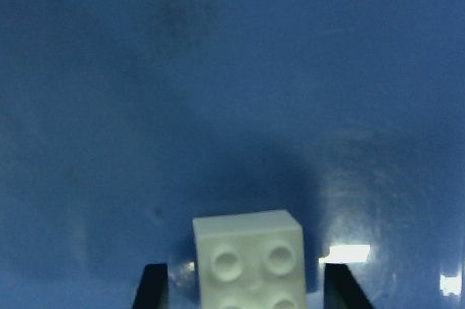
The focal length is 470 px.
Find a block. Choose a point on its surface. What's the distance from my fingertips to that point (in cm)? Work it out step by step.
Where the fingertips would meet: pixel (249, 285), depth ~ 16.0 cm
Block: pixel (249, 254), depth ~ 14.6 cm
Forward = object depth - fingertip depth = 14.6 - 16.0 = -1.4 cm
Right of the fingertips ~ -0.1 cm
Down from the fingertips ~ -1.5 cm
Straight-line distance = sqrt(forward**2 + right**2 + down**2) = sqrt((-1.4)**2 + (-0.1)**2 + (-1.5)**2) = 2.1 cm
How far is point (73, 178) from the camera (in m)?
0.158
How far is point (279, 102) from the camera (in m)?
0.162
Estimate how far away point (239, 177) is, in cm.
16.3
